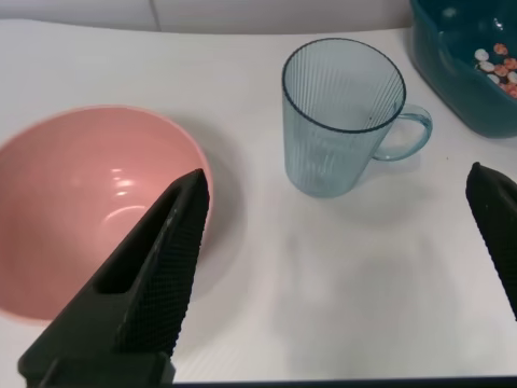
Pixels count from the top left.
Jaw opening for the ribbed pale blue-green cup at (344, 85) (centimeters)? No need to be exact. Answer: 10 centimeters
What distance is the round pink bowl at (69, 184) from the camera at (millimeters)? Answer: 260 millimeters
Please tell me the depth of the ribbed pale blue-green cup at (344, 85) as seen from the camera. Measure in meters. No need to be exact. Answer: 0.27 meters
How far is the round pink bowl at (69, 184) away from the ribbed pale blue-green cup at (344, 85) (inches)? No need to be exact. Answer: 9 inches
